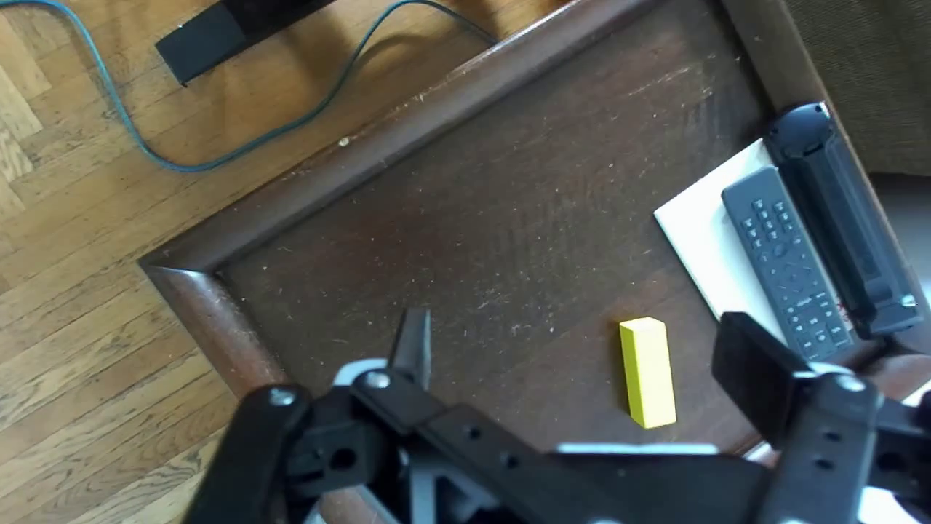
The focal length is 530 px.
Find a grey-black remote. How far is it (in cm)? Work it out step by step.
Pixel: (785, 263)
Opposite edges: (759, 281), (818, 254)
Size in the image = √((818 - 759)² + (281 - 254)²) = 65 px
Real size ≈ 4.9 cm
Depth = focal length · real size / size in the image = 530 · 4.9 / 65 = 40.0 cm
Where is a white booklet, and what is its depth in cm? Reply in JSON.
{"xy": [716, 233], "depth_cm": 44.2}
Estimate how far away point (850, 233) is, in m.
0.423
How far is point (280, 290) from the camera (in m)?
0.395
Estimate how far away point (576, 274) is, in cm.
43.1
